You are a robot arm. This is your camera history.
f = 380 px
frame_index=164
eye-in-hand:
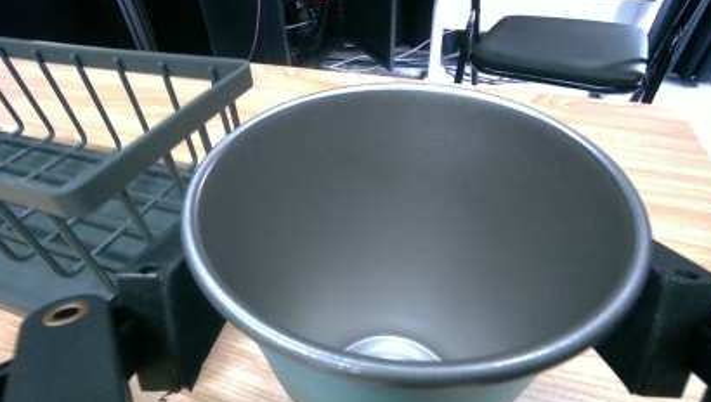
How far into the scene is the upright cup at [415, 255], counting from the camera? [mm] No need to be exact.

132 mm

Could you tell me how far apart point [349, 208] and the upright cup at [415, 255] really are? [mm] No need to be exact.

30 mm

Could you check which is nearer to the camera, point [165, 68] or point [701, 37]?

Point [165, 68]

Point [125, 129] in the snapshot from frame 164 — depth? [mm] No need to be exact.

328 mm

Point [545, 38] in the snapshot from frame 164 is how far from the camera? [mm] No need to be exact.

919 mm

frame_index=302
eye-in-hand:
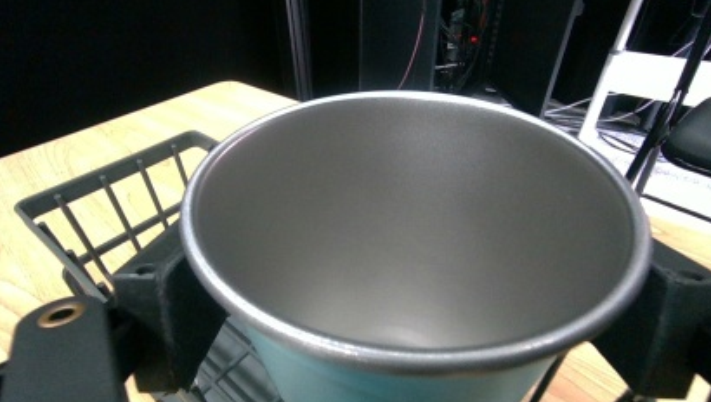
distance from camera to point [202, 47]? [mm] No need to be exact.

1254 mm

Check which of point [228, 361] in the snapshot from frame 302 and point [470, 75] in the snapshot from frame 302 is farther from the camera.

Point [470, 75] in the snapshot from frame 302

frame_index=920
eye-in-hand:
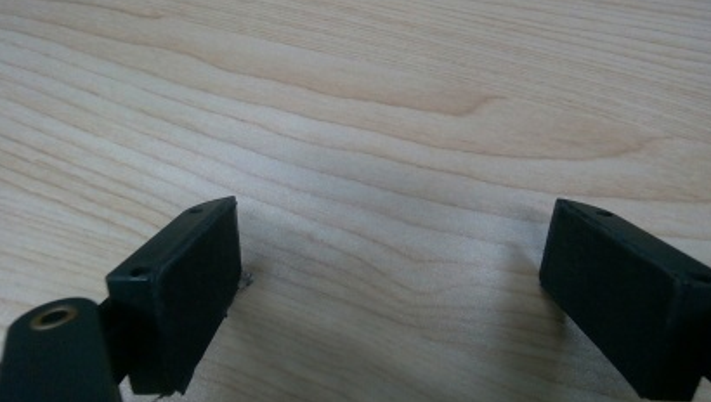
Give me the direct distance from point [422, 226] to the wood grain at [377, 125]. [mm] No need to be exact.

38 mm

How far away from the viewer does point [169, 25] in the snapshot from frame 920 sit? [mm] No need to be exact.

148 mm

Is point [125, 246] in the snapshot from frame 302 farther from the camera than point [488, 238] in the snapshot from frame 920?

Yes

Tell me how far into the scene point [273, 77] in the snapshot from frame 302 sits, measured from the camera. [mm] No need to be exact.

1514 mm

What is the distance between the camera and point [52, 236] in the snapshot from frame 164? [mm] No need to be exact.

192 mm

